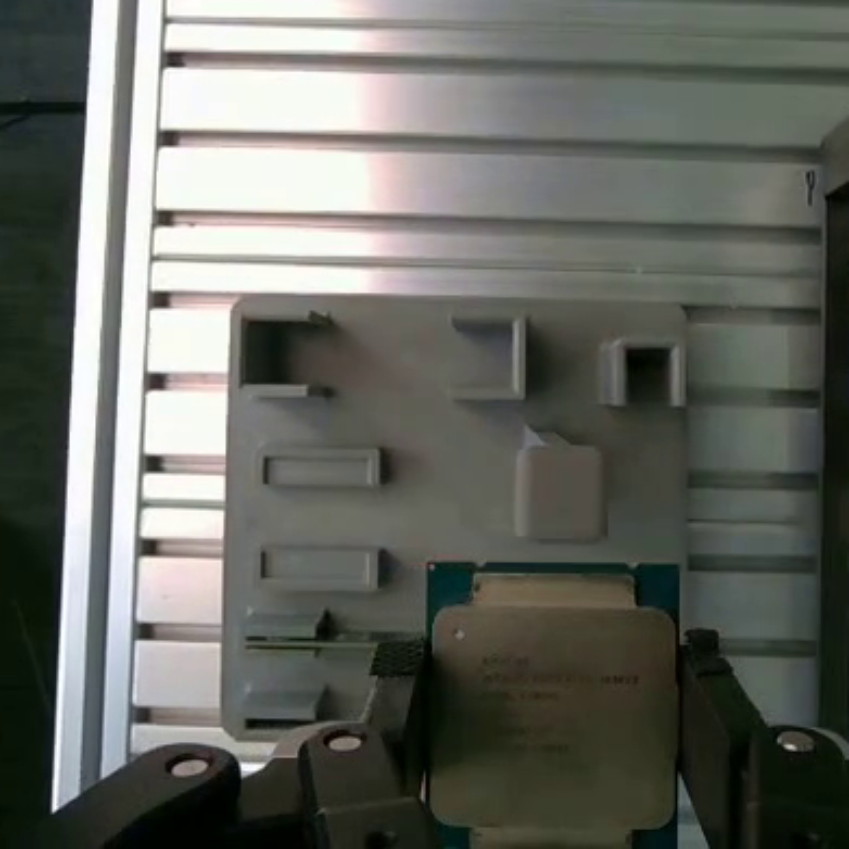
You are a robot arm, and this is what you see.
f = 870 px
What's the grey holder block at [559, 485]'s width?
2.7 centimeters
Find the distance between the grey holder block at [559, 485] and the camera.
26.9 centimeters
